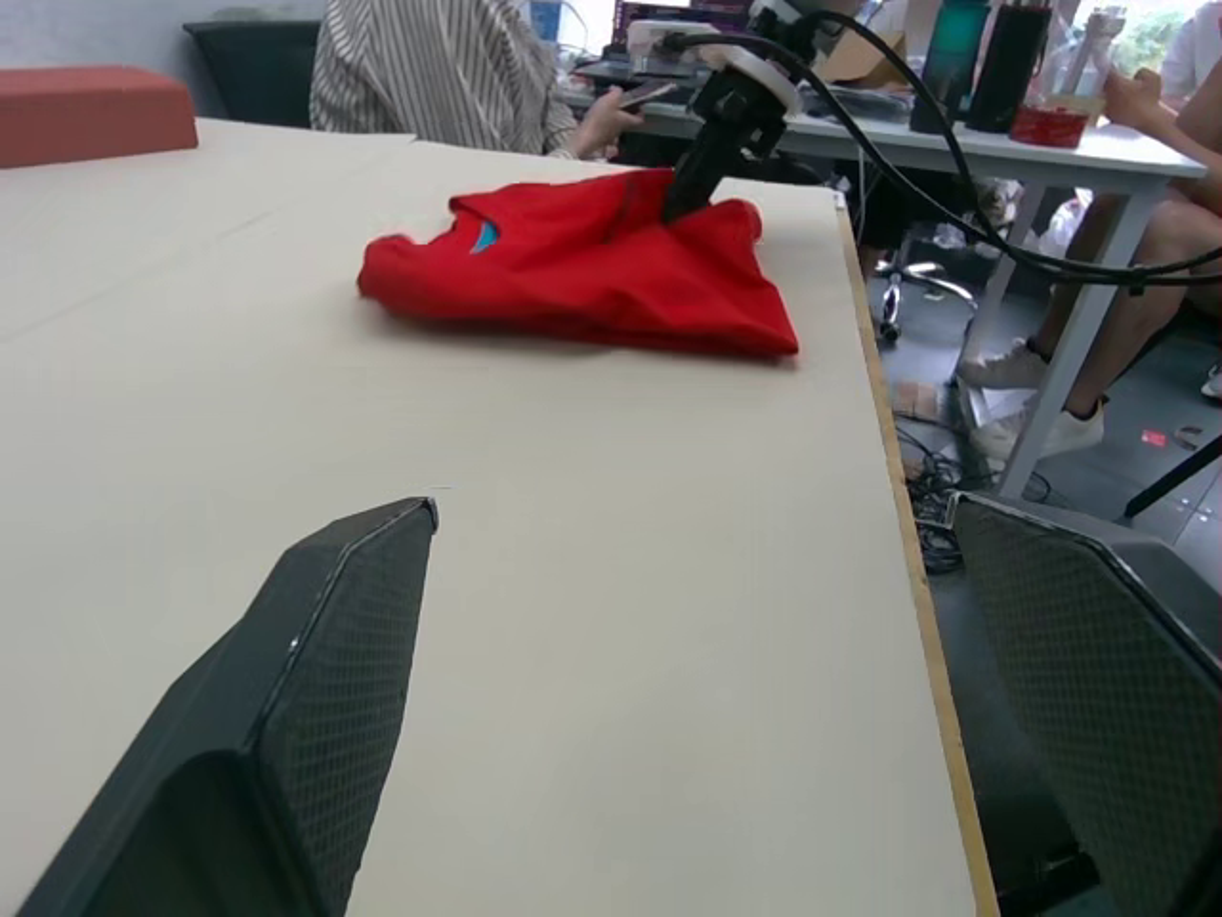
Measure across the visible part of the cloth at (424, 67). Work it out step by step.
Physical span ≈ 30.8 cm
Edges: (317, 57), (554, 80)
Apparent span = √((554 − 317)² + (80 − 57)²) = 238 px
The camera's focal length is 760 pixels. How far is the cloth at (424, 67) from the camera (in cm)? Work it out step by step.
Distance from the camera = focal length × physical span / apparent span = 760 × 30.8 / 238 = 98.4 cm
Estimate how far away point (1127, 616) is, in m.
0.068
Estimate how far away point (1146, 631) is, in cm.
6.5
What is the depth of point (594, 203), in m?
0.438
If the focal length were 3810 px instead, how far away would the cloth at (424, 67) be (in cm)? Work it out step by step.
Distance from the camera = focal length × physical span / apparent span = 3810 × 30.8 / 238 = 493.1 cm
